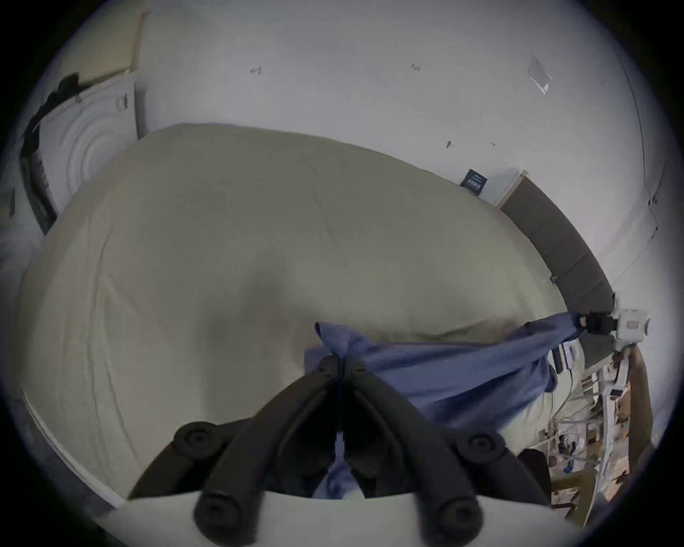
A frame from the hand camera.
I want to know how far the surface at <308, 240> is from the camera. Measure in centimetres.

33.1 centimetres

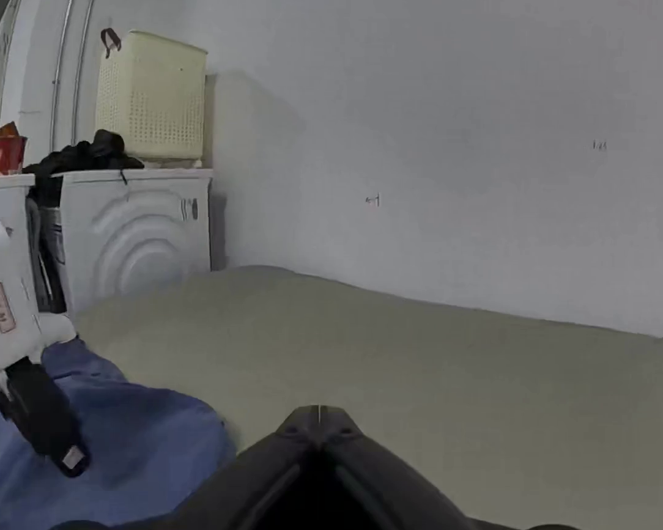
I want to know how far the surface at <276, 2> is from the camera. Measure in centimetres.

104.8 centimetres

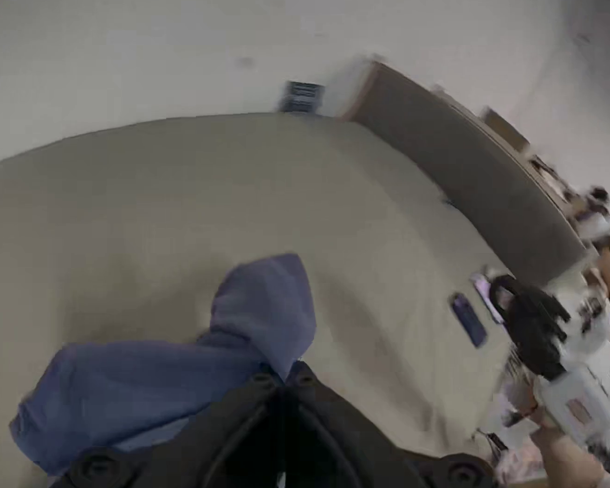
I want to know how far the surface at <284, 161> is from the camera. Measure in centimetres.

73.3 centimetres

